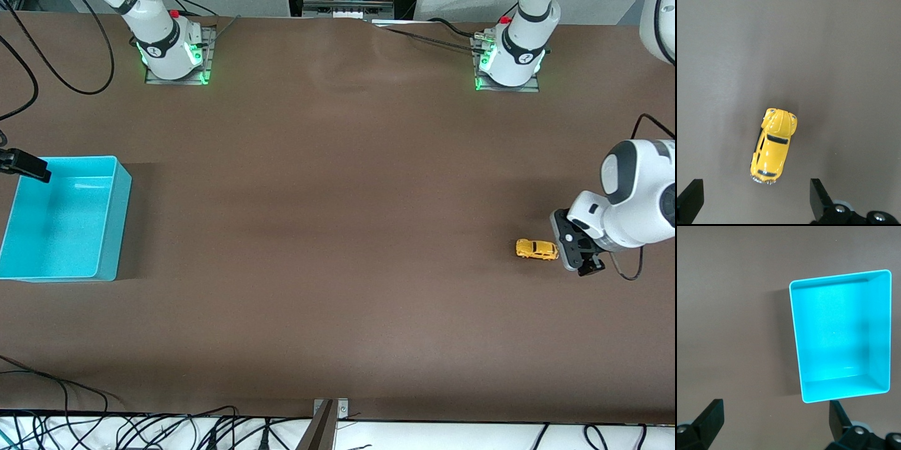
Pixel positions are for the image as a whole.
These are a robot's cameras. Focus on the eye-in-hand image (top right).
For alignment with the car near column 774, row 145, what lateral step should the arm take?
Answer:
0.017 metres right
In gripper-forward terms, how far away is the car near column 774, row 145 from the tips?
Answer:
Approx. 0.058 metres
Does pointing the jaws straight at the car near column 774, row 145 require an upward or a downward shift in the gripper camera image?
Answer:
Up
